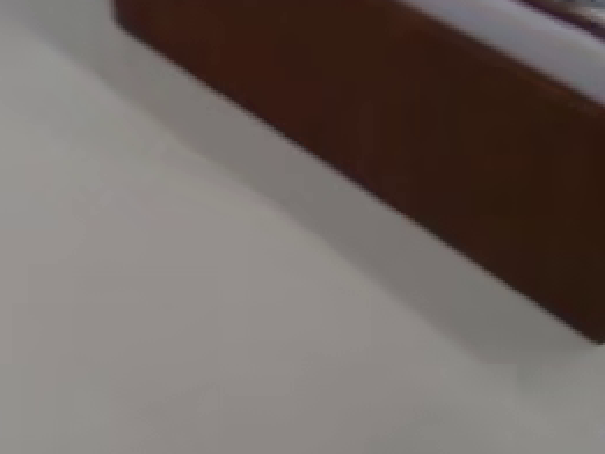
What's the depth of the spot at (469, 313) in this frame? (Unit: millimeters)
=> 189 mm.
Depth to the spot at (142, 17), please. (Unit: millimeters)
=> 255 mm.
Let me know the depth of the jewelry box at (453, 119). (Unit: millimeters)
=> 183 mm.
